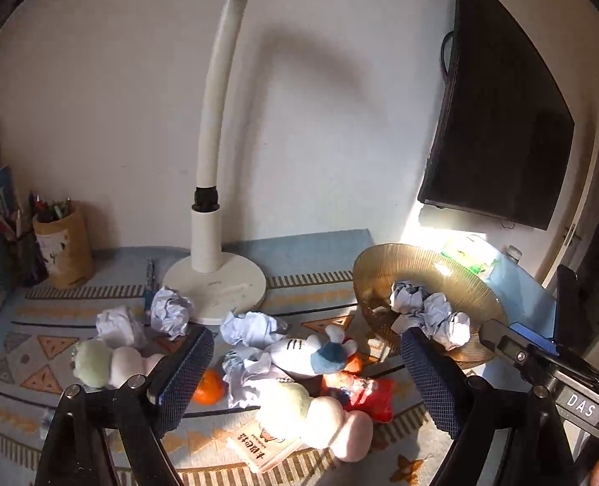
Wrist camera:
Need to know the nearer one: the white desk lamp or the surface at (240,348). The surface at (240,348)
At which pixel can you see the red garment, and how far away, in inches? Can't see any red garment
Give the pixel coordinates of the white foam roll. Not found
